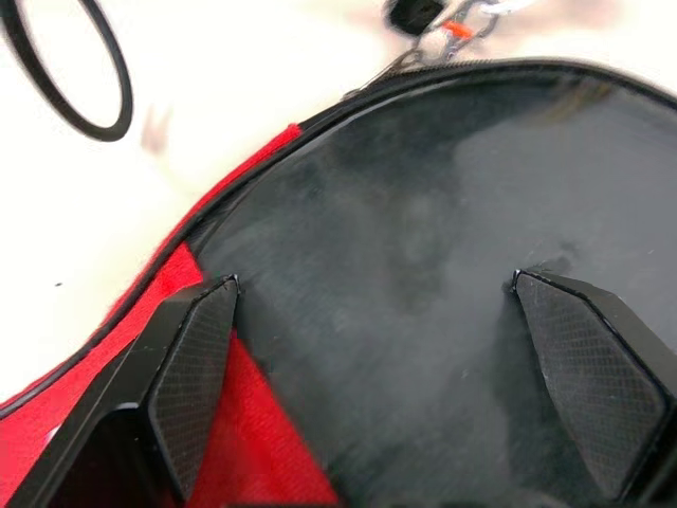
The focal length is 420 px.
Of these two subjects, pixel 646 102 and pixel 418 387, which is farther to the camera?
pixel 646 102

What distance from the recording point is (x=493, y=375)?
0.095 m

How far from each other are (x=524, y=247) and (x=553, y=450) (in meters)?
0.049

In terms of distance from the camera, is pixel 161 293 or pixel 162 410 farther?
pixel 161 293

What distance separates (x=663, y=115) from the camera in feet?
0.422

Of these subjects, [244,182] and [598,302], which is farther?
[244,182]

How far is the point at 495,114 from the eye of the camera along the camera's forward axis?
0.414ft

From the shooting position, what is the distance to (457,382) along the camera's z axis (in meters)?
0.095

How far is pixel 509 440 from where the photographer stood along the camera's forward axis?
89 mm

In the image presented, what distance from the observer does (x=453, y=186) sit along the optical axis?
0.116 m

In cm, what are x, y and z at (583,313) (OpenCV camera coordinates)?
(4.6, 1.1, 7.5)

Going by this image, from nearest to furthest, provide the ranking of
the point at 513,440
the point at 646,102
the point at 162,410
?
the point at 162,410, the point at 513,440, the point at 646,102

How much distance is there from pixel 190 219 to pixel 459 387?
7.8 cm

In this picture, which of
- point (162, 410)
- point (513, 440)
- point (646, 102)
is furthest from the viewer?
point (646, 102)

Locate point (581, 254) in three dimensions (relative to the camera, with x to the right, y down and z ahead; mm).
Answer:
(66, 0, 109)

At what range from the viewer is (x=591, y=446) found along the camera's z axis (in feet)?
0.238

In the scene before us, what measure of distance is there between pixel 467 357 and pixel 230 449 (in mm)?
57

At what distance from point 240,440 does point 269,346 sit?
2.1cm

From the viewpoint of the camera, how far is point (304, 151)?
0.391 feet

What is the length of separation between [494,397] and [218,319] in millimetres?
63

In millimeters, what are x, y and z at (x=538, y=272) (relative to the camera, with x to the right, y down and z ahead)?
(47, 5, 95)

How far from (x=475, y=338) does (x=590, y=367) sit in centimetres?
2.9

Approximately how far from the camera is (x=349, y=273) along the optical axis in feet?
0.343
